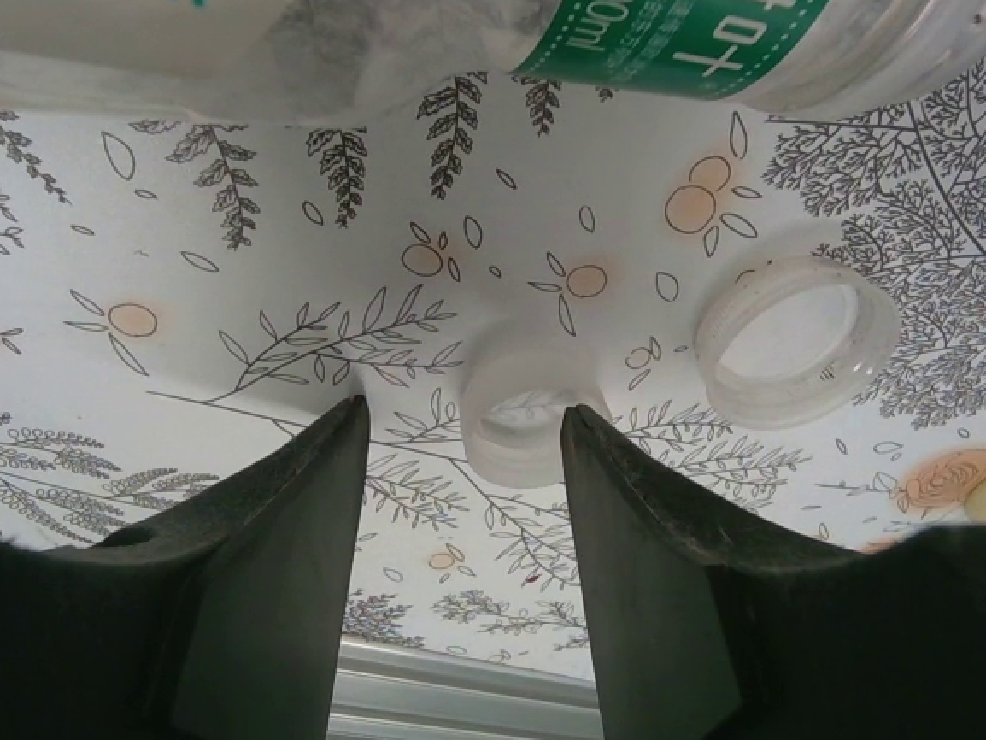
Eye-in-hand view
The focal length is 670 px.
### the small translucent white cap at <798, 337> how wide
Reply in plain English.
Probably around 4.3 centimeters.

